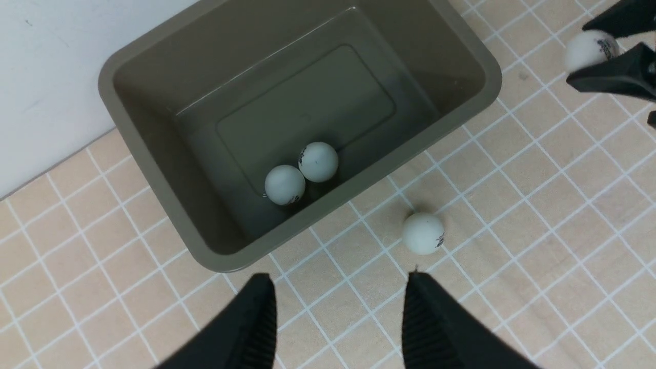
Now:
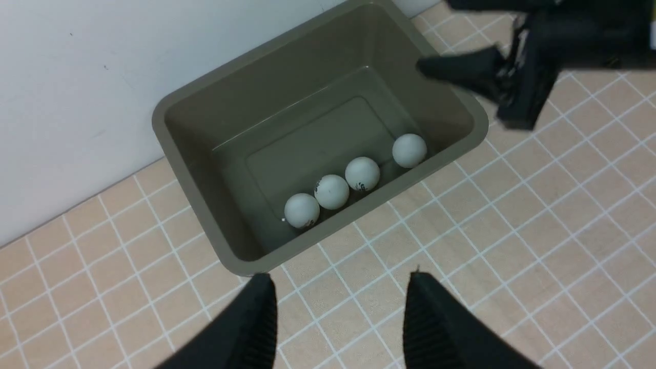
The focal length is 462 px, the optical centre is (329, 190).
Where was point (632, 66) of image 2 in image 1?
moved
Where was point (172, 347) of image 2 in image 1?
[147, 346]
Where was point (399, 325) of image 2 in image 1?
[399, 310]
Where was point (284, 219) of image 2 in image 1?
[265, 195]
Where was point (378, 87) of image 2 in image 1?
[367, 34]
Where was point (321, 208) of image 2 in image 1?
[307, 181]
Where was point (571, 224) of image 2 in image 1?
[588, 189]
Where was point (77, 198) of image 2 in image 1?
[22, 178]
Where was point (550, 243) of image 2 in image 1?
[564, 210]
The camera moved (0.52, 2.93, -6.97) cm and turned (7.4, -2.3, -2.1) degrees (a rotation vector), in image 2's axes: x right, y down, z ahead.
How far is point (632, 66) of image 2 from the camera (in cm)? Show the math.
Same point in image 1: it moved, so can't triangulate
Estimated depth ≈ 27.1 cm
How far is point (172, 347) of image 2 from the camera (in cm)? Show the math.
Same point in image 1: (147, 346)
Lens distortion: small
Without the rotation = (147, 346) rotated by (-7.4, 2.3, 2.1) degrees = (152, 406)
Parallax in y = 406 − 347 = 59 px
Pixels from centre = 406 − 190 = 216 px
Depth = (focal length × move down − pixels from centre × move ahead) ÷ parallax = (462 × 2.93 − 216 × (-6.97)) ÷ 59 = (1353.66 − (-1505.52)) ÷ 59 = 2859.18 ÷ 59 = 48.5 cm
